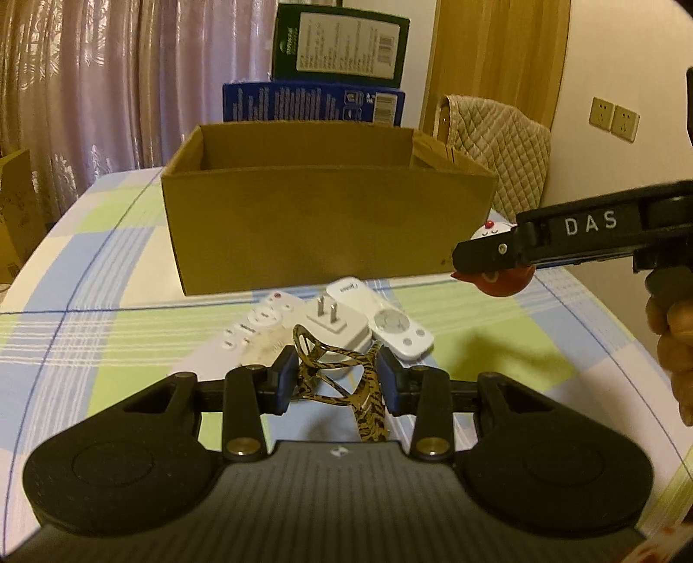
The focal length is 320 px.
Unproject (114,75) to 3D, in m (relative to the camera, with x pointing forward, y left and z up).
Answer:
(0.967, 1.001, 0.891)

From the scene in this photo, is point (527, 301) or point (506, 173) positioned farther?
point (506, 173)

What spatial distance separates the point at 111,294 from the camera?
29.0 cm

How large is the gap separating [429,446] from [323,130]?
45.3cm

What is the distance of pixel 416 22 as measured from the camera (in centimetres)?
62.3

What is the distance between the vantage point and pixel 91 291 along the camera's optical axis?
28.8 centimetres

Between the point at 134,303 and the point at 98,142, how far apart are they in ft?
4.62

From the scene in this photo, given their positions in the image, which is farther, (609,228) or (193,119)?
(193,119)

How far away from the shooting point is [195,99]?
46.37 inches

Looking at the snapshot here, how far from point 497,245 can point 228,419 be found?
14.4 centimetres

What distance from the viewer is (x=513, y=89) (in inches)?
27.68

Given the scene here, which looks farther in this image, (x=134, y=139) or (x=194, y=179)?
(x=134, y=139)

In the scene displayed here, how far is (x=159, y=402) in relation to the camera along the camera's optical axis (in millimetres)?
80

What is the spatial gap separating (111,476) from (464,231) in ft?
1.20

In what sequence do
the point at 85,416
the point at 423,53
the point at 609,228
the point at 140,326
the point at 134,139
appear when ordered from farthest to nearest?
the point at 134,139
the point at 423,53
the point at 140,326
the point at 85,416
the point at 609,228

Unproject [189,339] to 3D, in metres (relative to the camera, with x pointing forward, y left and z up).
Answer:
(0.262, 0.133, -0.057)

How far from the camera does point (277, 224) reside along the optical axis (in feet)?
0.92

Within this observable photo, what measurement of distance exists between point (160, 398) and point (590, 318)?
45.6 centimetres

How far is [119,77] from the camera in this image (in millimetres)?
986

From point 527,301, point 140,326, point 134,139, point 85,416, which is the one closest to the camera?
point 85,416

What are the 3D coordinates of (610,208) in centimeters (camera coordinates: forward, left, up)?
(8.0, -9.4, 2.3)

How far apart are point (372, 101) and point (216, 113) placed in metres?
1.10

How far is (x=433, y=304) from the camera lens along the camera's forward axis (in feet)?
1.09
